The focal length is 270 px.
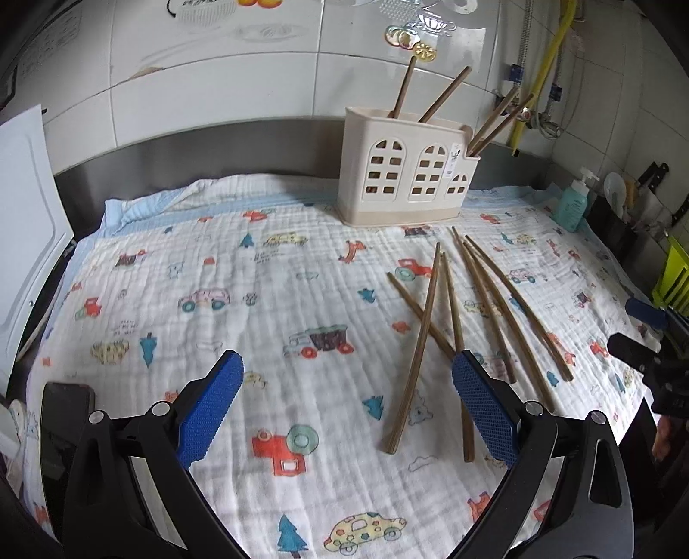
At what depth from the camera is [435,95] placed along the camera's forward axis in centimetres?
37.1

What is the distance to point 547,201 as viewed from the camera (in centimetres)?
52.4

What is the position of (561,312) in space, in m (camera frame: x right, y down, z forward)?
(0.277, 0.045, 0.259)

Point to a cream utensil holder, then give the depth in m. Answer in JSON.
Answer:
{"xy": [407, 171], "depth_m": 0.292}

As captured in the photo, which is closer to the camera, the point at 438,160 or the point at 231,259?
the point at 231,259

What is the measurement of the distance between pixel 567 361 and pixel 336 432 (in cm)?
25.1

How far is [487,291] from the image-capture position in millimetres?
268

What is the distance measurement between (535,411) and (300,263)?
0.794 ft

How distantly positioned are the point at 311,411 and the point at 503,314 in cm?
21.4

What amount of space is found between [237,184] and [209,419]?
0.340 metres

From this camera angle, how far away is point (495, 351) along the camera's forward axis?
0.213 meters

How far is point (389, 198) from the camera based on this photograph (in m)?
0.315

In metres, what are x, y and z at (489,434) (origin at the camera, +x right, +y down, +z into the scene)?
(0.048, 0.053, 0.069)

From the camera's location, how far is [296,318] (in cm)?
22.0

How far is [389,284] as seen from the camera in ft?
0.862

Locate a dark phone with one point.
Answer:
[64,404]

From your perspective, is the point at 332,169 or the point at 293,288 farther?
the point at 332,169

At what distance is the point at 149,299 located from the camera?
0.209m

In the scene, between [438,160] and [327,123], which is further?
[327,123]
